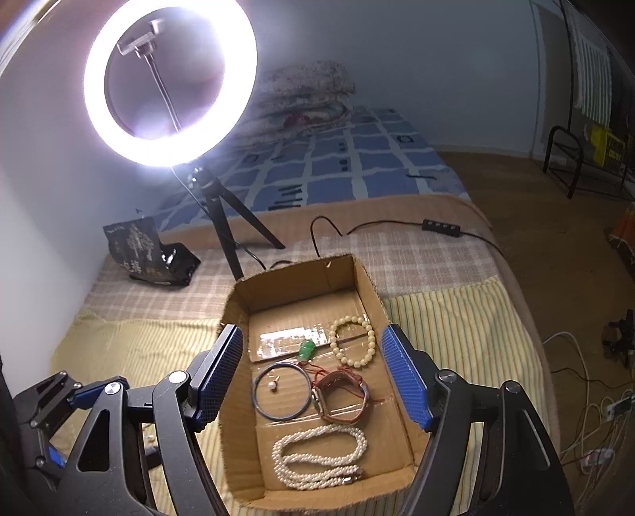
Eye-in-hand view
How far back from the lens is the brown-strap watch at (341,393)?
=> Roughly 9.3in from the viewpoint.
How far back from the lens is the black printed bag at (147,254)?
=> Roughly 15.1in from the viewpoint.
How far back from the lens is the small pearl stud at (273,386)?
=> Roughly 10.0in from the viewpoint.
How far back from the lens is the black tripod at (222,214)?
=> Roughly 13.2in from the viewpoint.
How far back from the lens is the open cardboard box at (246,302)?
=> Roughly 12.6in from the viewpoint.
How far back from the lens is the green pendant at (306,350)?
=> Roughly 10.7in from the viewpoint.
